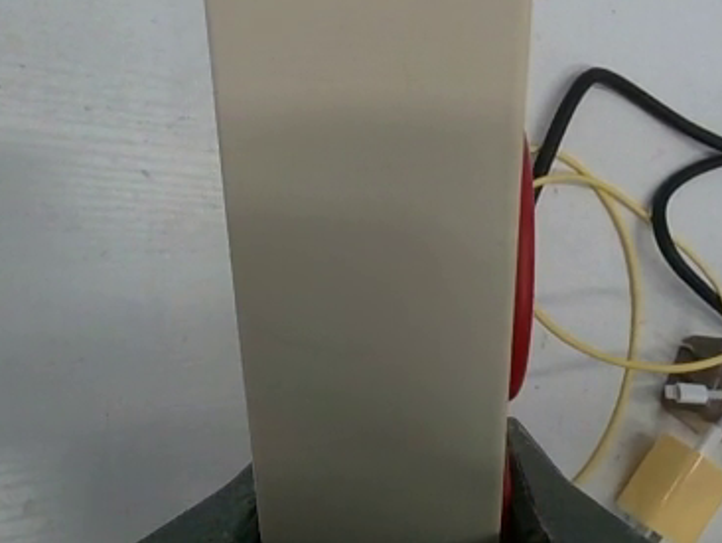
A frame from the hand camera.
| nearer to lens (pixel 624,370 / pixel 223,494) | Pixel 223,494. |
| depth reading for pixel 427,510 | 0.086 meters. |
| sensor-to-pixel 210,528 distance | 0.094 meters. |
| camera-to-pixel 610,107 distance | 0.347 meters. |
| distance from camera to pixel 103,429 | 0.239 meters. |
